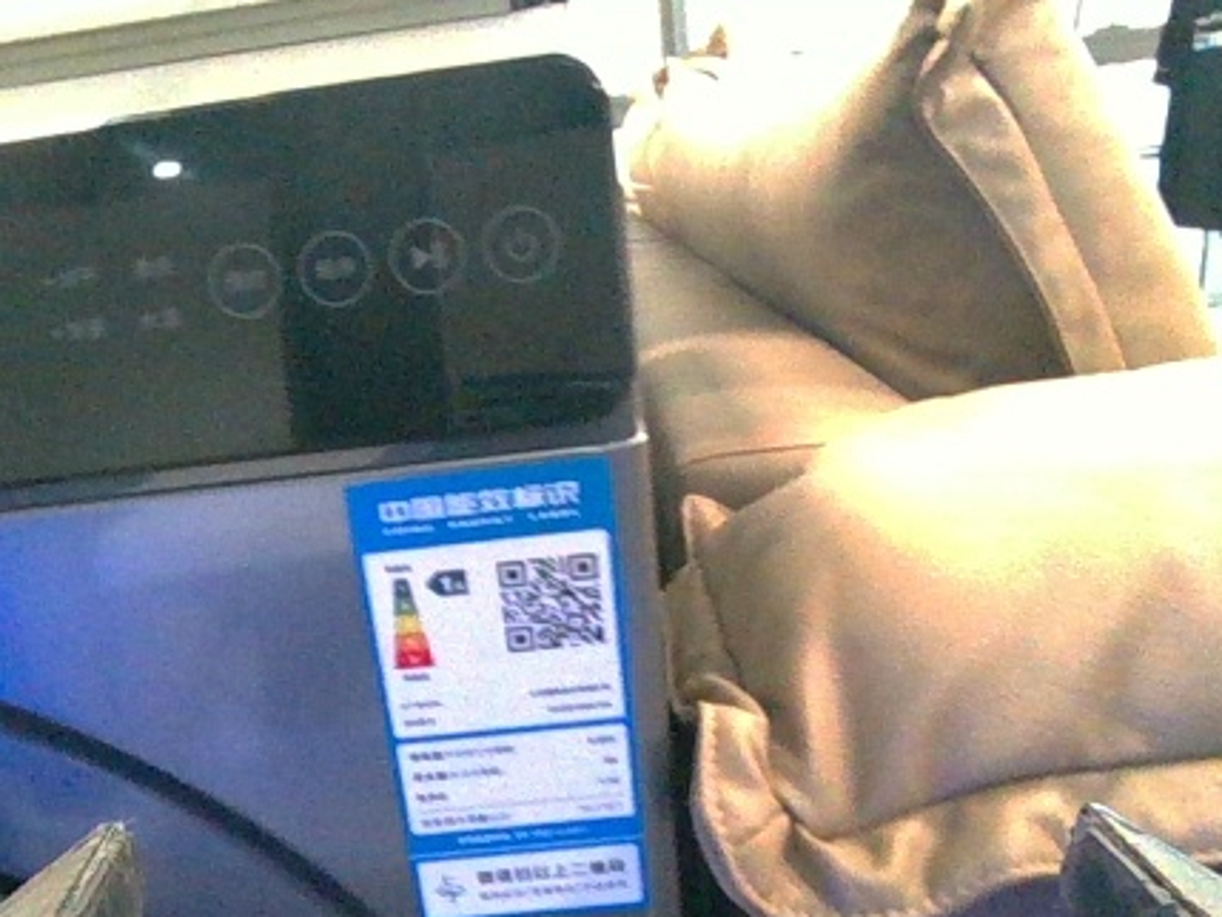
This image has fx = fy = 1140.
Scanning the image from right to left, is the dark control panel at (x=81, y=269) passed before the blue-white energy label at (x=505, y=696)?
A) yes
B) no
B
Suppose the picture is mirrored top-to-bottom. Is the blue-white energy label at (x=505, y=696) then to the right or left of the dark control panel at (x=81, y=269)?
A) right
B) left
A
